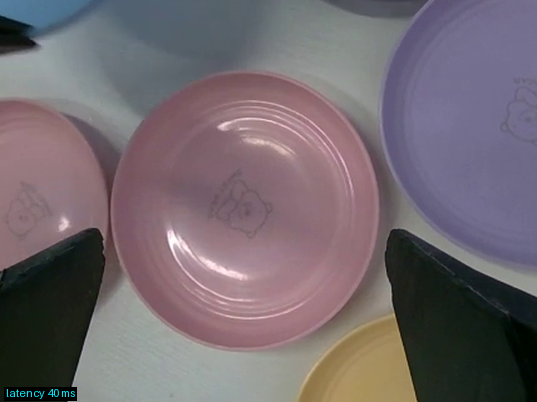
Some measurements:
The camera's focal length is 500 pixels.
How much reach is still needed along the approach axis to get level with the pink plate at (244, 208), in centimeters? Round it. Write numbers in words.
fourteen centimetres

